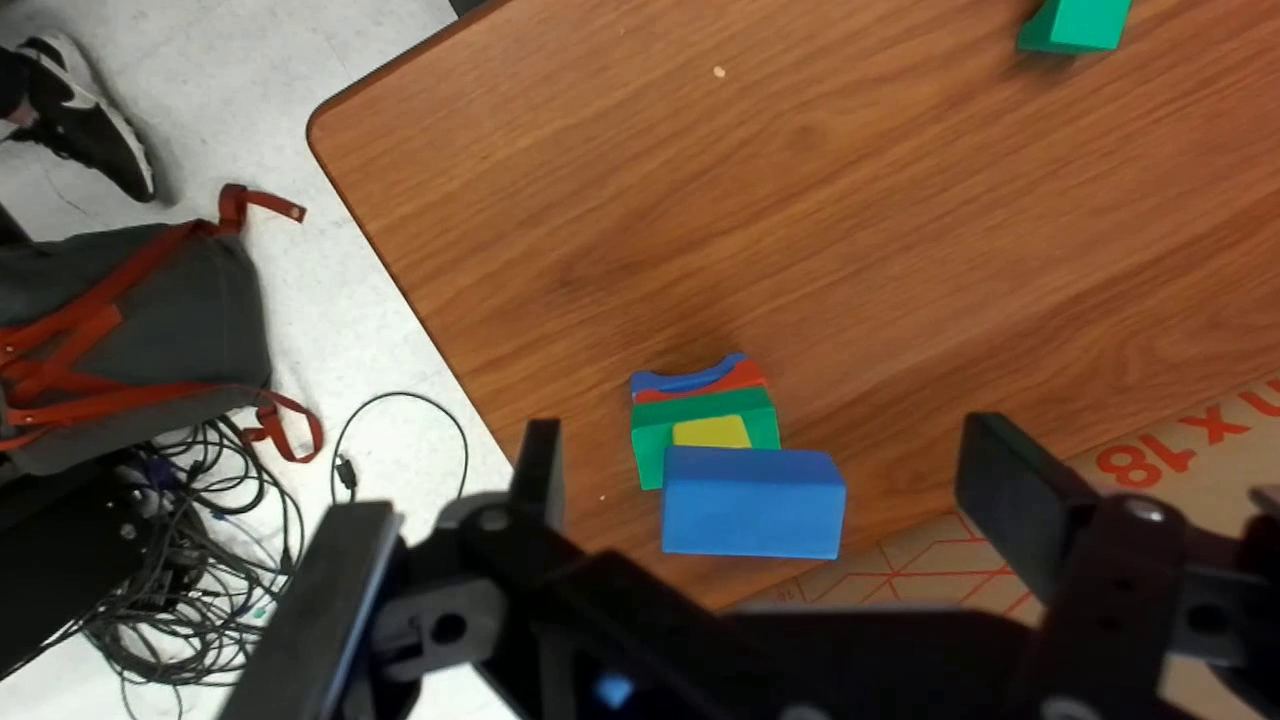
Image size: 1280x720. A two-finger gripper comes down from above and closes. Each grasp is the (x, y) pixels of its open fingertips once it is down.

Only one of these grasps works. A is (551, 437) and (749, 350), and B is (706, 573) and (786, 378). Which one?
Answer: B

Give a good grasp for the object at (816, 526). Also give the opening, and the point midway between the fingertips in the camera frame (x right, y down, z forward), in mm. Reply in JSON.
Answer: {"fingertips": [[629, 516], [860, 448]], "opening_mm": 90, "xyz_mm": [38, 46, 274]}

